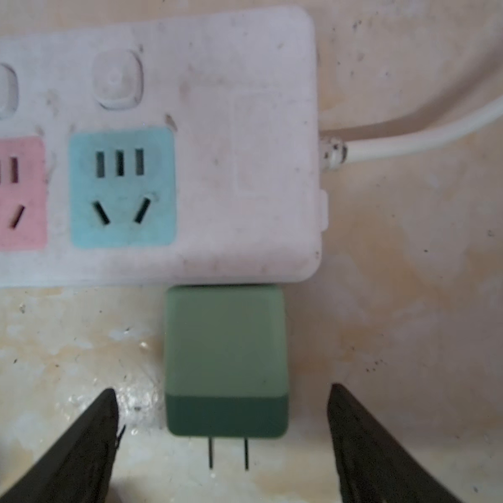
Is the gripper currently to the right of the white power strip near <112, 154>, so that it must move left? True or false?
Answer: True
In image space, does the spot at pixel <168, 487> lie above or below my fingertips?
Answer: The spot at pixel <168, 487> appears below the fingertips in the 2D image.
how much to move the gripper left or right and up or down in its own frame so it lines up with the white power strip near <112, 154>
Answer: Move the gripper 34 millimeters to the left and 72 millimeters up.
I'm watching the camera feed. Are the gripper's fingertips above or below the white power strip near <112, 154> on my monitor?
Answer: In the photo, the gripper's fingertips are below the white power strip near <112, 154>.
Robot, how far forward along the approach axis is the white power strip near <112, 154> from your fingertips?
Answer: 30 millimeters more.
